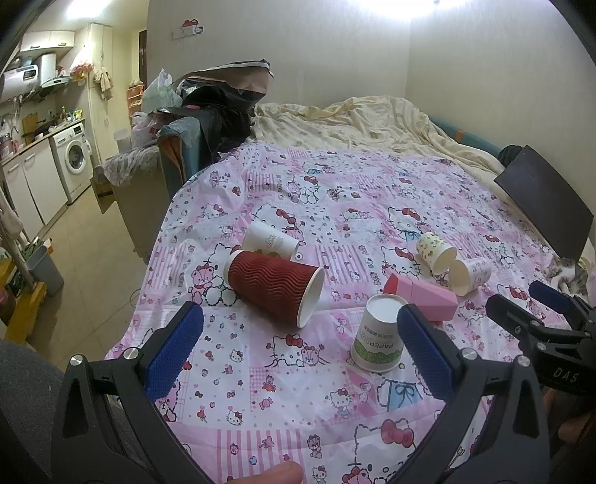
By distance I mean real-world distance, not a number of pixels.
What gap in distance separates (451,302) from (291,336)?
9.69 inches

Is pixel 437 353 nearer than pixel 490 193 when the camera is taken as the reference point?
Yes

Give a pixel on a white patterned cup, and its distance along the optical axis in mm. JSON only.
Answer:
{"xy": [470, 275], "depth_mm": 315}

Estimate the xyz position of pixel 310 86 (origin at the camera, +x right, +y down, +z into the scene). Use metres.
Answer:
(0.080, -1.099, 1.394)

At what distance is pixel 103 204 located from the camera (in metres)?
0.73

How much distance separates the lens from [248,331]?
280 mm

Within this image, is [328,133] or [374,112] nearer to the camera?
[328,133]

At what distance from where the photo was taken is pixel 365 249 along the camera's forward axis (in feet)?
1.45

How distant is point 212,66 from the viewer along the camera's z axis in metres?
1.17

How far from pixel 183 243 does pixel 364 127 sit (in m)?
1.29

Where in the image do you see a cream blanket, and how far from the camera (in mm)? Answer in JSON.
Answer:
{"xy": [353, 122], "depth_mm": 1323}

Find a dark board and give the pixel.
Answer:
(544, 201)

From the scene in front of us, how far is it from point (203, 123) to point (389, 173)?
2.115 feet

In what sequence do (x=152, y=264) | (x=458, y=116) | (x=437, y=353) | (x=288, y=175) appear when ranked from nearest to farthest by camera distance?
(x=437, y=353) < (x=152, y=264) < (x=288, y=175) < (x=458, y=116)

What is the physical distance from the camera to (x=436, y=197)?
2.074 feet

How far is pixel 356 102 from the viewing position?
1.34m

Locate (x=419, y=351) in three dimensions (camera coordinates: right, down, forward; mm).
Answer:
(51, 48, 79)

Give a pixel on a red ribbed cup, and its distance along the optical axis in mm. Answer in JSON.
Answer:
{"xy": [273, 288], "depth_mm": 275}

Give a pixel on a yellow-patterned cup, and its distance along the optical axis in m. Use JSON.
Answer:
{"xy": [436, 253], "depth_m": 0.375}

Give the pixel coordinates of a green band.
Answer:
(377, 358)

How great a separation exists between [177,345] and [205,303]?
0.24m

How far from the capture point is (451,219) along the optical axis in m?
0.53

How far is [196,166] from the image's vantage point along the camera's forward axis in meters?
0.57
